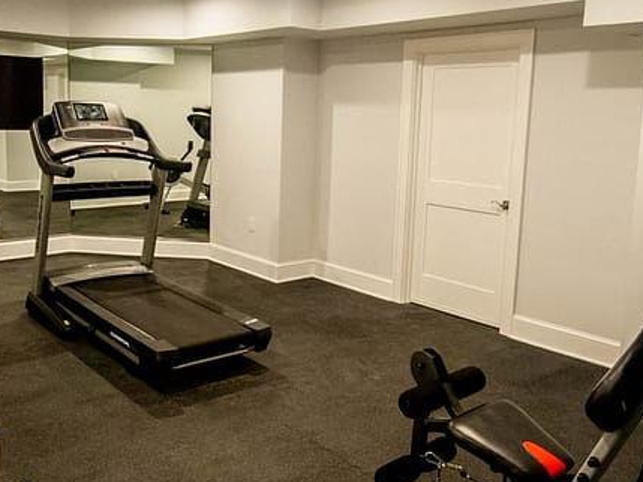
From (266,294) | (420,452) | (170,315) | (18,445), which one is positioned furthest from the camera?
(266,294)

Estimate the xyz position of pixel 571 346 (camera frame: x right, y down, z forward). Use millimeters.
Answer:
(1579, 652, 4249)

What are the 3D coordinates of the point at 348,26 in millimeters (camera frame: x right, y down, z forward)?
(192, -1653, 4728)

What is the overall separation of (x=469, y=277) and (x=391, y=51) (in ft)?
6.16

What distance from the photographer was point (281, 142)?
5.40 metres

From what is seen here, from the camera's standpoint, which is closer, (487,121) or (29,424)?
(29,424)

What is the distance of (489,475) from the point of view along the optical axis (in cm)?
286

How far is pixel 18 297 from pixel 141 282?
43.3 inches

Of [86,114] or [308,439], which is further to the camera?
[86,114]

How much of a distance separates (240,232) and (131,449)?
3.30m

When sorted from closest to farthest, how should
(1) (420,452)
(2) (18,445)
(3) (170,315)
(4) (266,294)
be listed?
(1) (420,452), (2) (18,445), (3) (170,315), (4) (266,294)

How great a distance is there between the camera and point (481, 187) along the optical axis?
15.3 feet

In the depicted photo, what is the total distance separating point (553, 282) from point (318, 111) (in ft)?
8.16

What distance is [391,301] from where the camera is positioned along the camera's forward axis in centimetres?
525

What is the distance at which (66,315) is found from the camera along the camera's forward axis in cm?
414

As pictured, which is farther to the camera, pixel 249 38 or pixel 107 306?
pixel 249 38

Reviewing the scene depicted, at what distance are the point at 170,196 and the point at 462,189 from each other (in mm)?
4277

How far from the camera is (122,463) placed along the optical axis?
274 cm

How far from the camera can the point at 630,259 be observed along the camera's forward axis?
351 centimetres

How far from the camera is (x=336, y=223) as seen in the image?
5.65m

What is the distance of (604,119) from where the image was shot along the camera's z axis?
394 cm

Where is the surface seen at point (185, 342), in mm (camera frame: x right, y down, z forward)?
(-769, 547, 3529)

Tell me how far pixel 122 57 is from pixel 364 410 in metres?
4.61
